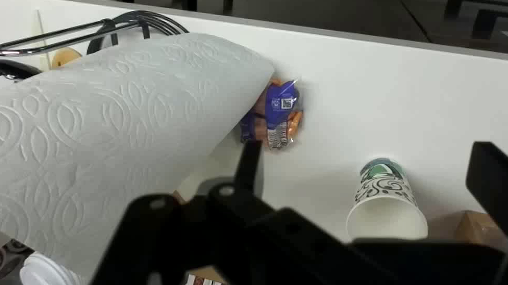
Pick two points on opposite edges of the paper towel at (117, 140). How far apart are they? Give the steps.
Real size ≈ 14.8 cm
Edge pixels: (45, 72), (172, 191)
Size in pixels = sqrt((172 - 45)^2 + (191 - 72)^2) = 174 px
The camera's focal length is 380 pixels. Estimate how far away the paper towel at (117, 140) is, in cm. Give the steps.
Depth = focal length * real size / size in pixels = 380 * 14.8 / 174 = 32.3 cm
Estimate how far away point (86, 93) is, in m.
0.304
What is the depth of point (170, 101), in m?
0.353
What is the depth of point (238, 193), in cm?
11.6
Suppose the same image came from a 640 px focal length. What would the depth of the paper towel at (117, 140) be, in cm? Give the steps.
Depth = focal length * real size / size in pixels = 640 * 14.8 / 174 = 54.4 cm
